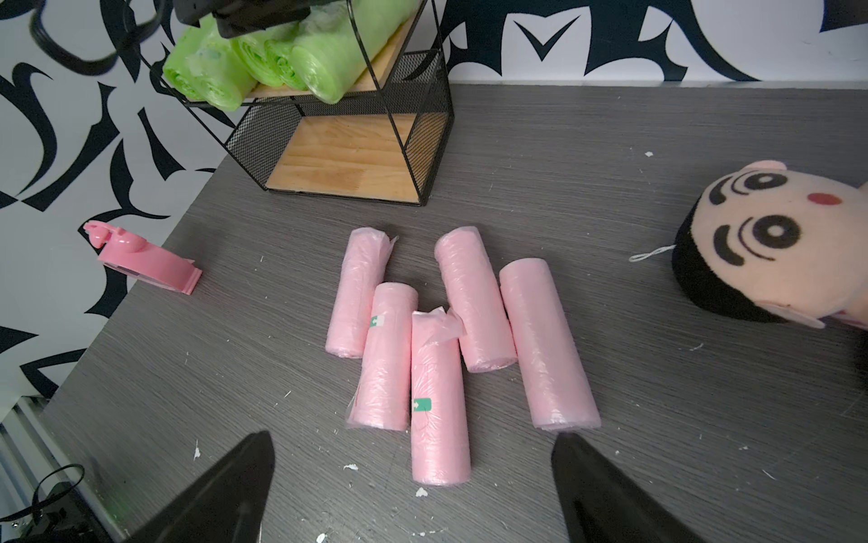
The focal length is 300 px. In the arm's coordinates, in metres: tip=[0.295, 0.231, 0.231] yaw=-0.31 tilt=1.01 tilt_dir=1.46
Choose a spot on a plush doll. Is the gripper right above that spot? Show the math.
Plush doll: pixel (776, 244)
Where the gripper would land: (493, 455)
Offset right in the picture ~ 0.205 m
Offset up in the picture ~ 0.113 m
Picture right, in the arm's axes = (cos(yaw), sin(yaw)) = (cos(-0.31), sin(-0.31)) = (0.952, -0.305)
Picture up, in the arm's axes = (-sin(yaw), cos(yaw)) = (0.305, 0.952)
Move = offset right * picture right + offset up * picture up = 0.205 * (0.952, -0.305) + 0.113 * (0.305, 0.952) = (0.230, 0.045) m
Goal = tip + move = (0.295, 0.231) + (0.230, 0.045) = (0.525, 0.276) m
Distance to move = sqrt(0.230**2 + 0.045**2) = 0.234 m
Lined up (within 0.02 m)? 0.234 >= 0.02, so no
